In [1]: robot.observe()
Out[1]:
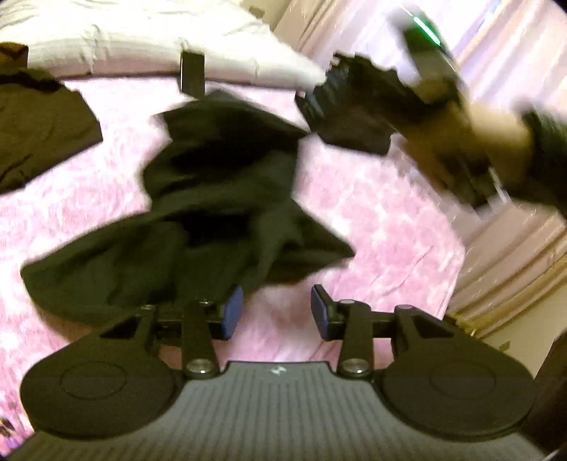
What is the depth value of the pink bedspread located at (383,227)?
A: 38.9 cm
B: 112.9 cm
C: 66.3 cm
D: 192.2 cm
C: 66.3 cm
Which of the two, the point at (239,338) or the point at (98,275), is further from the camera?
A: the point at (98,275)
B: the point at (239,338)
B: the point at (239,338)
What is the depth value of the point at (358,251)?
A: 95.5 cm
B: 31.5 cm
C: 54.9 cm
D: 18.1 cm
C: 54.9 cm
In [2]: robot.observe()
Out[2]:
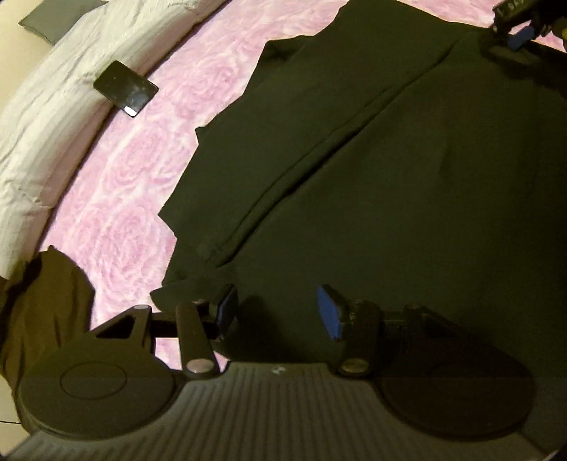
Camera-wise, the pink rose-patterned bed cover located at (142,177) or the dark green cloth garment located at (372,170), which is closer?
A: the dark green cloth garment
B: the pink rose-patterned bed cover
A: the dark green cloth garment
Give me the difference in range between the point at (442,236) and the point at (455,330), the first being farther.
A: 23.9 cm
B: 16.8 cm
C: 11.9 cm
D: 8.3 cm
D: 8.3 cm
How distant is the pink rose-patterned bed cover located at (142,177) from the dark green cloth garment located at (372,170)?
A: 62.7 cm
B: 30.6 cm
B: 30.6 cm
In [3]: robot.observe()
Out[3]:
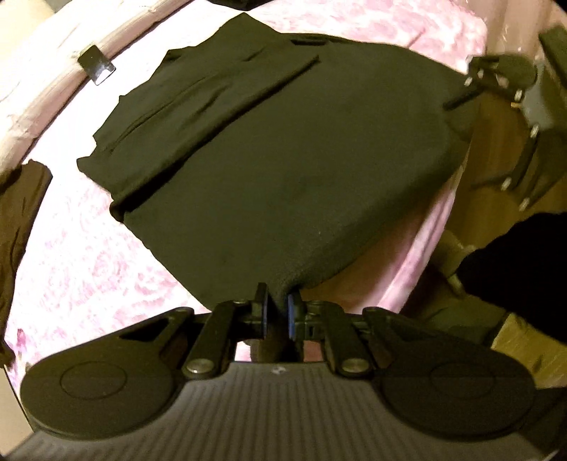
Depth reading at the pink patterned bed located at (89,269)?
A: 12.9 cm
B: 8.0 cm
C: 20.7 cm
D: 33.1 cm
D: 33.1 cm
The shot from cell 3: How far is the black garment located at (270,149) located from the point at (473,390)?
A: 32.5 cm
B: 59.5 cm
A: 32.5 cm
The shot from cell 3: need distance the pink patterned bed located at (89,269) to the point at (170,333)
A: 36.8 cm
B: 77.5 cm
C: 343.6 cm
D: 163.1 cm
A: 36.8 cm
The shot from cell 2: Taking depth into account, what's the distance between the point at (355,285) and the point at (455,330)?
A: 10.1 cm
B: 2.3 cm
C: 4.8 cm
A: 10.1 cm
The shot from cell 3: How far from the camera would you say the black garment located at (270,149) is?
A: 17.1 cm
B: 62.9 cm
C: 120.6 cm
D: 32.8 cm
D: 32.8 cm
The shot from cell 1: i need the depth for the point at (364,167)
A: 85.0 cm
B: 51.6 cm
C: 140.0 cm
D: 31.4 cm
A: 85.0 cm
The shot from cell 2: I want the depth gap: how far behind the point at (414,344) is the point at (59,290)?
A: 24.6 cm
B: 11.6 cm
A: 24.6 cm
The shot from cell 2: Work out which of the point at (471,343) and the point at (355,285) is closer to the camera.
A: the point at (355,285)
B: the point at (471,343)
B: the point at (471,343)
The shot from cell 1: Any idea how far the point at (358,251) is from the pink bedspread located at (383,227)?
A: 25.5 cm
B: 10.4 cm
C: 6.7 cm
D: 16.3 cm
D: 16.3 cm
